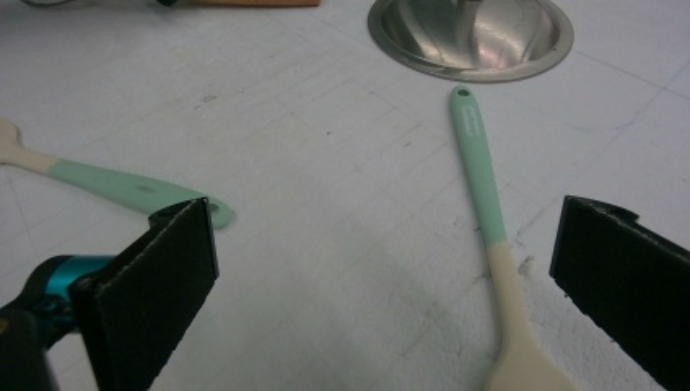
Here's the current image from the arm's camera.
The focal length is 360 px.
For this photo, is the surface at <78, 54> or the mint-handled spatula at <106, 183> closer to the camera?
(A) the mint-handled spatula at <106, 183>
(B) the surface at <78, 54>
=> A
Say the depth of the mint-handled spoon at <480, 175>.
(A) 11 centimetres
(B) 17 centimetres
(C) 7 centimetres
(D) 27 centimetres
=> B
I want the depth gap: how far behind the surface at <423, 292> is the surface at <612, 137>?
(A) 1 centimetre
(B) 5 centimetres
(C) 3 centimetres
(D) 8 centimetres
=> B
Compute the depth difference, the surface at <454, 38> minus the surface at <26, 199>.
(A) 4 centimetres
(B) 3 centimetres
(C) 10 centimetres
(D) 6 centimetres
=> D
